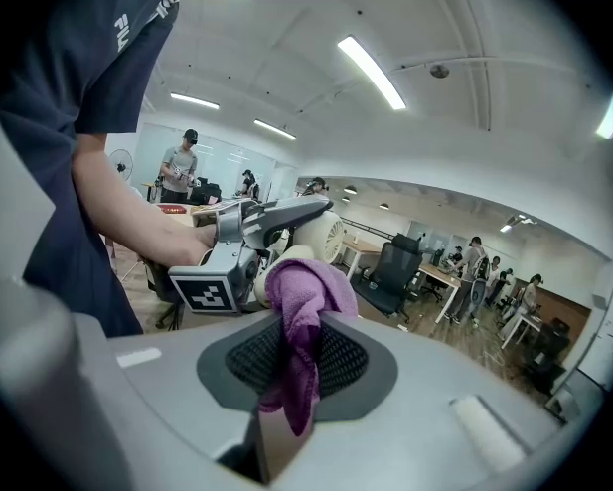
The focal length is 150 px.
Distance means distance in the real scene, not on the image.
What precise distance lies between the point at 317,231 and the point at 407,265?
193.5cm

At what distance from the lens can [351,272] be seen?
2197mm

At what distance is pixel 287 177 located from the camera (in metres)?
5.328

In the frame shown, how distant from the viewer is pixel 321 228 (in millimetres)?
173

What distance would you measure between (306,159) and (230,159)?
2699mm

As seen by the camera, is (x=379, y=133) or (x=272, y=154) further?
(x=272, y=154)

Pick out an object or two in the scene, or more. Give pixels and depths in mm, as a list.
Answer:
- purple cloth (302,286): 102 mm

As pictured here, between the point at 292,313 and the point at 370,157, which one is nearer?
the point at 292,313

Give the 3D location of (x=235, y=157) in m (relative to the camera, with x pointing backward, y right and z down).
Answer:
(-4.096, -2.273, -2.814)

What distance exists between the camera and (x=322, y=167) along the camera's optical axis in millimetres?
4455

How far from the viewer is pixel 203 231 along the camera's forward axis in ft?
0.514

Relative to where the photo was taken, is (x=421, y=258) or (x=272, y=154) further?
(x=272, y=154)

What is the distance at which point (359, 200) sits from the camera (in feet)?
17.971

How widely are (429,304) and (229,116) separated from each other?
23.316 feet

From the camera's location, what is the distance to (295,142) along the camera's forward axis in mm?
4689

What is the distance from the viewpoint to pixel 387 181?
2.835m

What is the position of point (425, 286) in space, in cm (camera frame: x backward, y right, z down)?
(-321.1, 302.6, 108.5)

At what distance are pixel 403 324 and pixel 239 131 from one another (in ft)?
19.986
